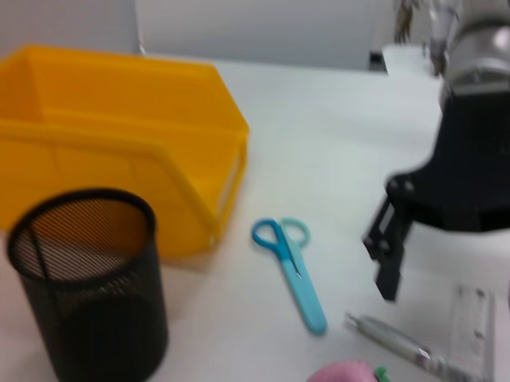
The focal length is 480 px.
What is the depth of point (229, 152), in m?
0.467
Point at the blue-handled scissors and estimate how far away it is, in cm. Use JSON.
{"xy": [285, 248], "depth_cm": 41.4}
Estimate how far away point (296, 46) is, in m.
0.828
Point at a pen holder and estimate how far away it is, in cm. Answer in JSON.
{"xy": [82, 250], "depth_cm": 33.1}
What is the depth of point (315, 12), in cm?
79.7
